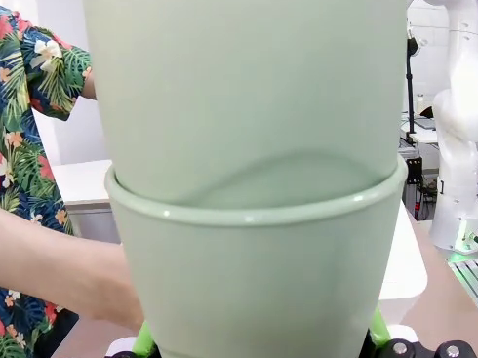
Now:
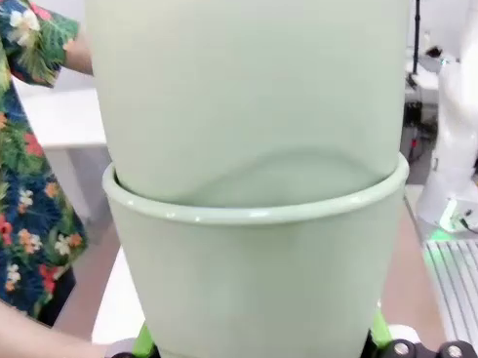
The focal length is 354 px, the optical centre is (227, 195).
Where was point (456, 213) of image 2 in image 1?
[468, 232]
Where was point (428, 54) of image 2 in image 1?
[423, 114]
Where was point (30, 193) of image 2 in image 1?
[40, 217]
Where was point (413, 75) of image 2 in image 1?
[410, 134]
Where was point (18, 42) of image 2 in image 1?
[40, 67]
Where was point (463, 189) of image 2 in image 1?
[472, 208]
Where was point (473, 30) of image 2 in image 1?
[456, 49]
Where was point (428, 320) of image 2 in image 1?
[462, 310]
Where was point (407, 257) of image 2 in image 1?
[428, 261]
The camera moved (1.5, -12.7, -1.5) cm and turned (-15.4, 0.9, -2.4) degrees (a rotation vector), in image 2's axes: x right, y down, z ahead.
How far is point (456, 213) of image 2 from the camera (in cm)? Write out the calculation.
Match in image 1: (468, 232)
Lens distortion: too large to triangulate
Depth ≈ 77.1 cm
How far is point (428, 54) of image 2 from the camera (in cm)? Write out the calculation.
Match in image 1: (423, 114)
Lens distortion: too large to triangulate
Depth ≈ 238.3 cm
